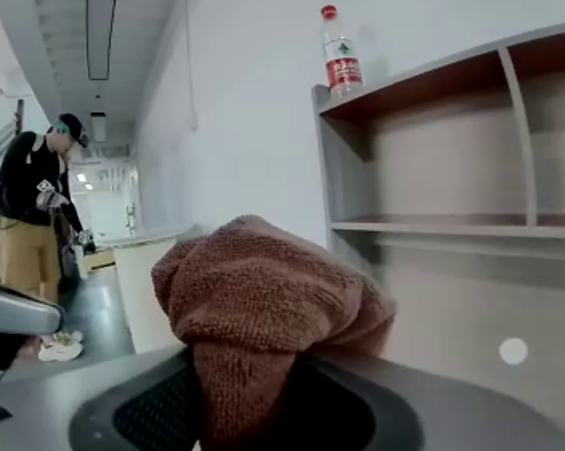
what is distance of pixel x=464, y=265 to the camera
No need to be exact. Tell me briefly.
Close to 394 millimetres.
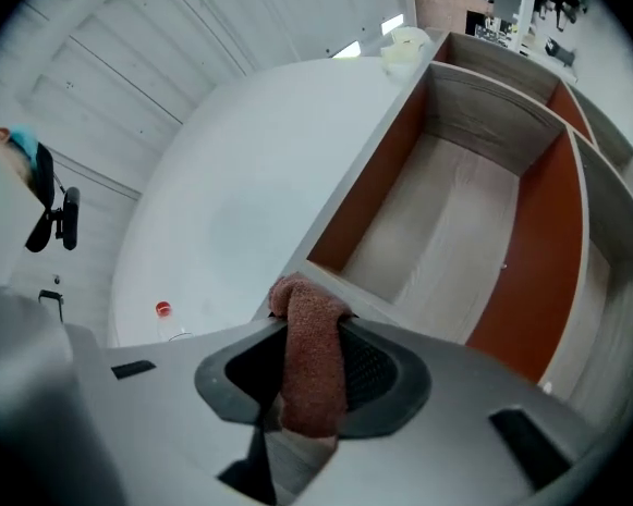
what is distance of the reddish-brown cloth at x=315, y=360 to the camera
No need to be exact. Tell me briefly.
Close to 80 millimetres.
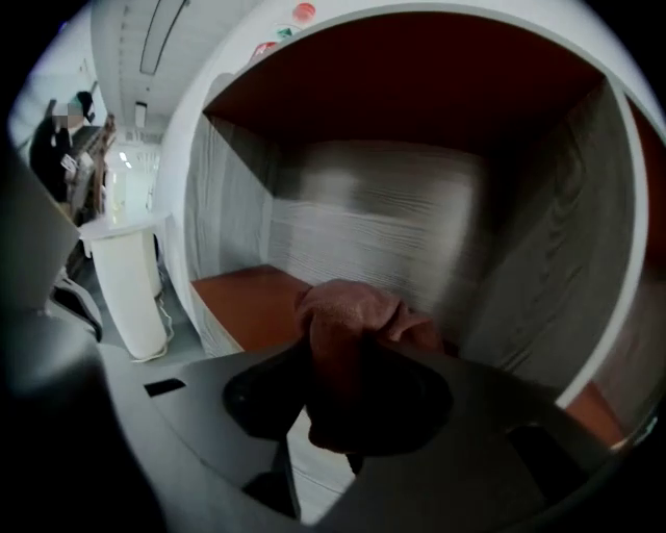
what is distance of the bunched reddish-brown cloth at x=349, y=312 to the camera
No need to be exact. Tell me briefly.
Close to 92 millimetres.
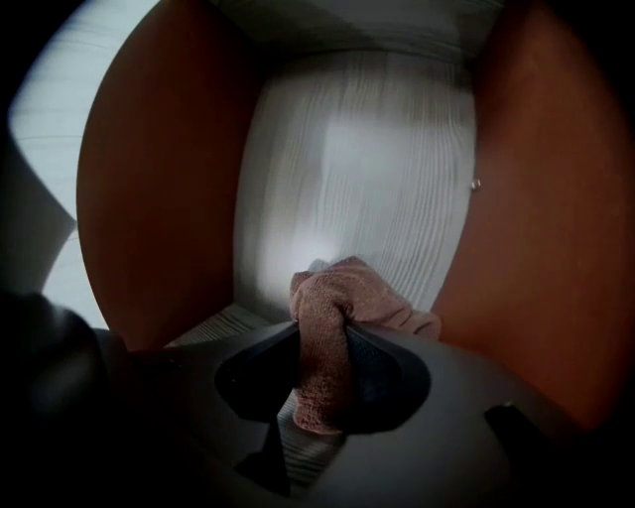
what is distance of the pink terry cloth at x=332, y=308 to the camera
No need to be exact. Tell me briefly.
Close to 89 millimetres.
